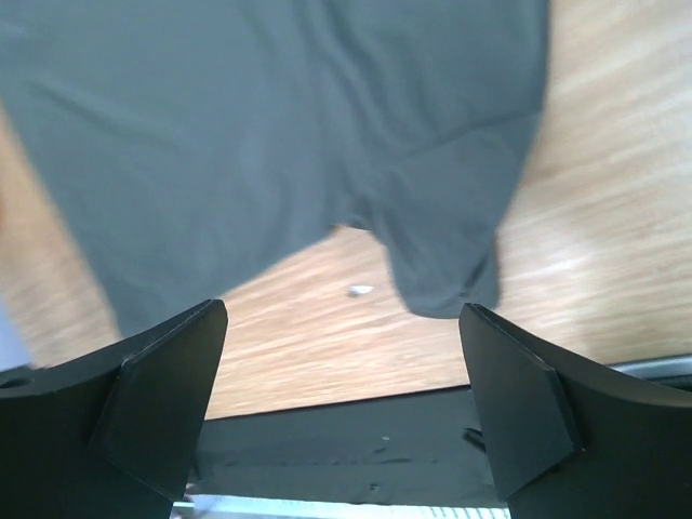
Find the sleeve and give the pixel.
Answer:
(450,250)

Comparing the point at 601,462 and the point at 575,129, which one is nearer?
the point at 601,462

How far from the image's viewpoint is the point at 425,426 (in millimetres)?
346

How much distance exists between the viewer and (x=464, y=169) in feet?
0.86

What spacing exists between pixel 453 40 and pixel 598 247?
0.15 m

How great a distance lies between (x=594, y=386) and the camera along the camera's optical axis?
0.07m

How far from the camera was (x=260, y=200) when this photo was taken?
1.155 feet

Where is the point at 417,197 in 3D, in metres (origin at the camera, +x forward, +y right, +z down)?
(0.275, 0.046, -0.040)

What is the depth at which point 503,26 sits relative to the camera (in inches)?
8.98

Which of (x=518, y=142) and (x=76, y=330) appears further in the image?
(x=76, y=330)

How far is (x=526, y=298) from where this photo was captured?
0.28m

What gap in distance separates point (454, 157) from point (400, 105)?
0.05 meters

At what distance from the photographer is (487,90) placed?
244mm

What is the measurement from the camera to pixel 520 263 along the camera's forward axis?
0.887 feet

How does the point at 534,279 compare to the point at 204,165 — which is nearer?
the point at 534,279

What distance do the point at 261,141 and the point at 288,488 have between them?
367 millimetres

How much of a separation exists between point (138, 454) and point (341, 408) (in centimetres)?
31.5

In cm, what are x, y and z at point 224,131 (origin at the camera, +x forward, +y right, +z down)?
(34.4, -10.0, -10.4)
